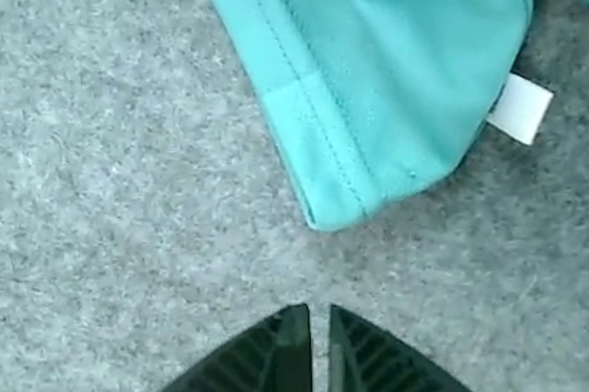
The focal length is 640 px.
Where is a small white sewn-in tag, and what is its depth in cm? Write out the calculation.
Position in the image: (524, 101)
Edges: (507, 134), (533, 83)
Span in pixels = √((533 - 507)² + (134 - 83)²) = 57 px
Actual span ≈ 1.3 cm
Distance from the camera = focal length · actual span / span in pixels = 640 · 1.3 / 57 = 14.6 cm
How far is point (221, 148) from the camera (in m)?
0.181
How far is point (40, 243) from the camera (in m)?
0.195
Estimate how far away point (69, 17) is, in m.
0.178
